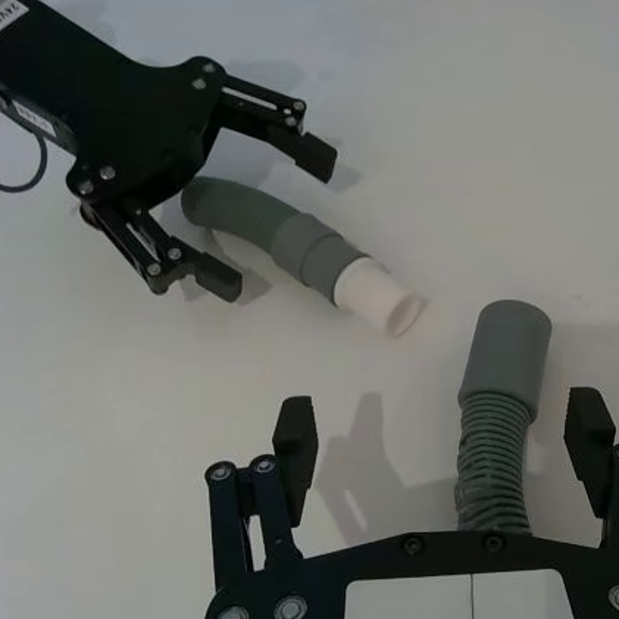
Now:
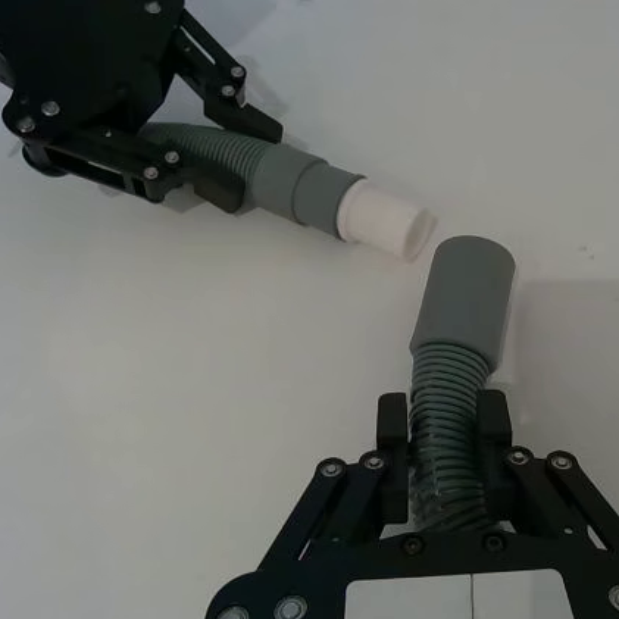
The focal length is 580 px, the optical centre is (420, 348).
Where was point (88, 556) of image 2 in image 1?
[136, 578]
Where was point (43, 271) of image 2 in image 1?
[92, 323]
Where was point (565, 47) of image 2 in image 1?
[556, 118]
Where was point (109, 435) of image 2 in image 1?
[153, 469]
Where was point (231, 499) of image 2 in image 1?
hidden
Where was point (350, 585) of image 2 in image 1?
on the gripper
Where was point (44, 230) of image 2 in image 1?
[93, 286]
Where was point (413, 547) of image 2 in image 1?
on the gripper
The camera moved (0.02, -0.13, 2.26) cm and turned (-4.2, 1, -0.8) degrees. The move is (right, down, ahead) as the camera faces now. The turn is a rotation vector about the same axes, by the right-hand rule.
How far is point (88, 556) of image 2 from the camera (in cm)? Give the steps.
Match in image 1: (136, 578)
Lens distortion: small
With the camera's turn undone = (136, 578) rotated by (4.2, -1, 0.8) degrees = (128, 528)
Parallax in x = 128 − 88 = 40 px
Pixels from centre = 128 − 420 = -292 px
Depth = (focal length × move right − pixels from centre × move ahead) / parallax = (580 × 0.02 − (-292) × 2.26) / 40 = (11.6 − (-659.92)) / 40 = 671.52 / 40 = 16.8 cm
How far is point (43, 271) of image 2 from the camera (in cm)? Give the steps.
Match in image 1: (92, 323)
Lens distortion: small
With the camera's turn undone = (92, 323) rotated by (4.2, -1, 0.8) degrees = (77, 275)
Parallax in x = 77 − 43 = 34 px
Pixels from centre = 77 − 420 = -343 px
Depth = (focal length × move right − pixels from centre × move ahead) / parallax = (580 × 0.02 − (-343) × 2.26) / 34 = (11.6 − (-775.18)) / 34 = 786.78 / 34 = 23.1 cm
